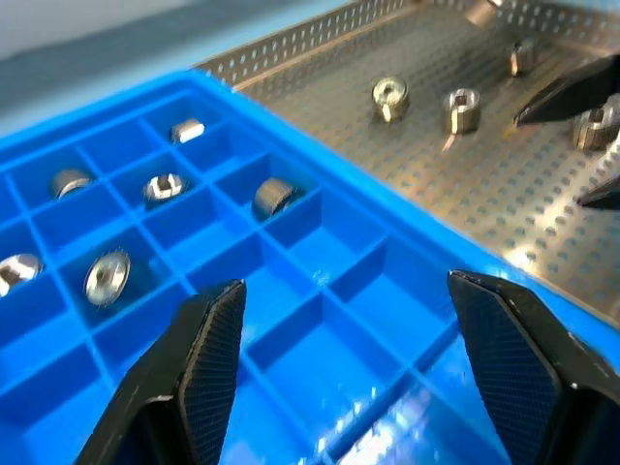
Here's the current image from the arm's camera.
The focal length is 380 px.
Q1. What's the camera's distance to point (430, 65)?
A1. 50.8 cm

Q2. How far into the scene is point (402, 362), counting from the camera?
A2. 16.6 cm

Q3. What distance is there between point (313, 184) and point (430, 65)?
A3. 36.3 cm

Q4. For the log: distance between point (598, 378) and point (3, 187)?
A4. 30.8 cm

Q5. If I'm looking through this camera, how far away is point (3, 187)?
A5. 24.1 cm

